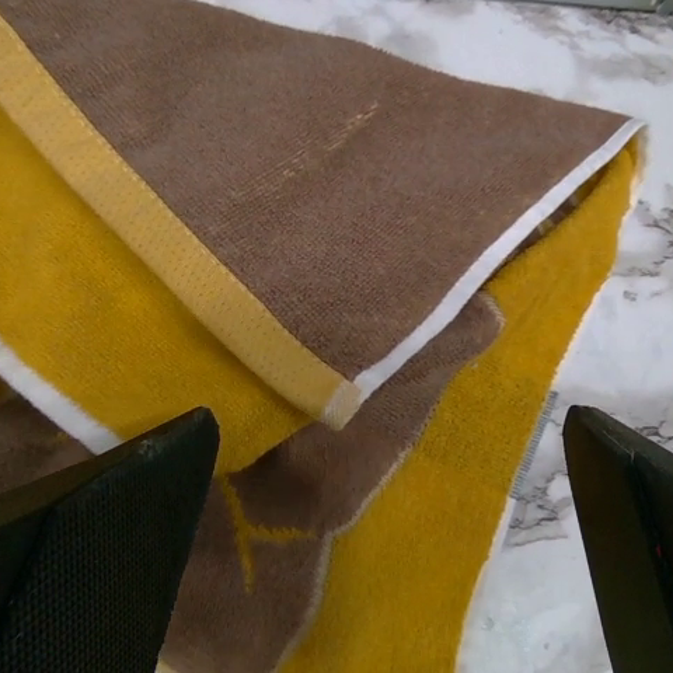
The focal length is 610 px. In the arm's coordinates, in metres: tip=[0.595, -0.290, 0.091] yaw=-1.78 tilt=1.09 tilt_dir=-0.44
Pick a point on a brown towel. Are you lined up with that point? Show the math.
Brown towel: pixel (311, 211)
Where the gripper would land if lowered vertically: (338, 426)
Offset right in the image ≈ -0.013 m
Offset up in the image ≈ 0.063 m
Image right, in the arm's axes = (cos(yaw), sin(yaw)) = (cos(-1.78), sin(-1.78)) = (-0.208, -0.978)
Image up, in the arm's axes = (-sin(yaw), cos(yaw)) = (0.978, -0.208)
Move = offset right · image right + offset up · image up = -0.013 · (-0.208, -0.978) + 0.063 · (0.978, -0.208) = (0.064, 0.000) m
Goal = tip + move = (0.595, -0.290) + (0.064, 0.000) = (0.659, -0.290) m
Distance to move = √(0.064² + 0.000²) = 0.064 m
Lined up (within 0.02 m)? 0.064 ≥ 0.02, so no
